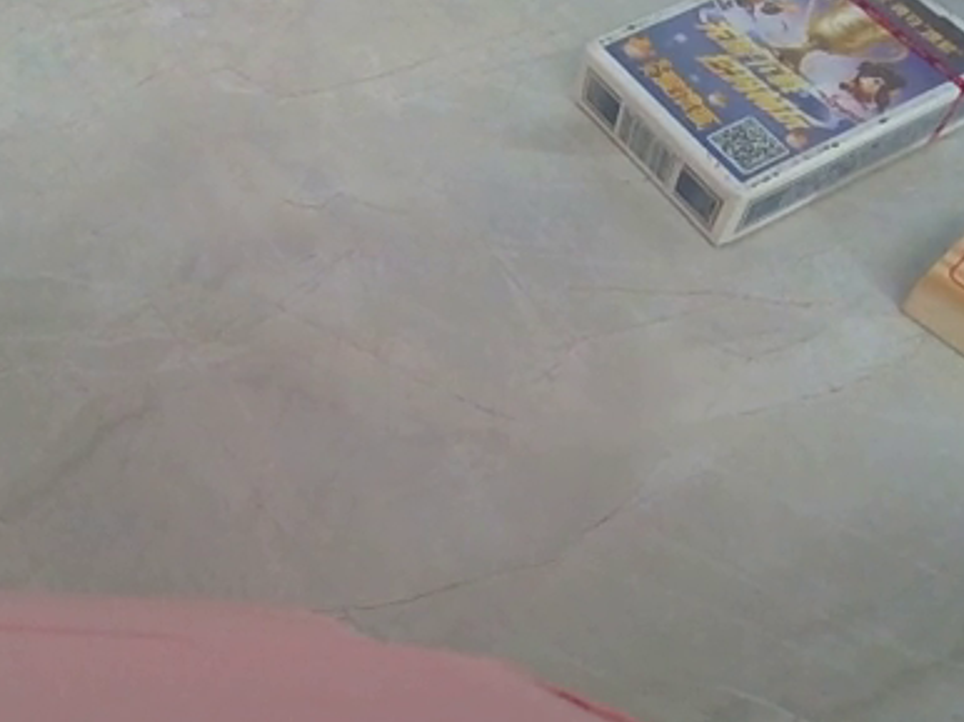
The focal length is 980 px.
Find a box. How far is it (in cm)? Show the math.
Location: (802, 76)
Endpoints: (632, 157), (938, 4)
Apparent span = √((938 - 632)² + (157 - 4)²) = 342 px
True span ≈ 9.0 cm
Distance = focal length · true span / apparent span = 980 · 9.0 / 342 = 25.8 cm
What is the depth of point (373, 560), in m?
0.201
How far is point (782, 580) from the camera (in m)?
0.198
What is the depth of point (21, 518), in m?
0.206
